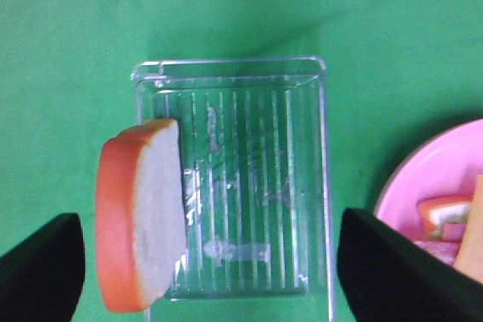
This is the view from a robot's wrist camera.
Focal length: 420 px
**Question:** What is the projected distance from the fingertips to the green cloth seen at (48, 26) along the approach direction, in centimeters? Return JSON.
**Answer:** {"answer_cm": 23.8}

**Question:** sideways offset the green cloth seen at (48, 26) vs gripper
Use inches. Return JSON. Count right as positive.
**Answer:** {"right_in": -4.9}

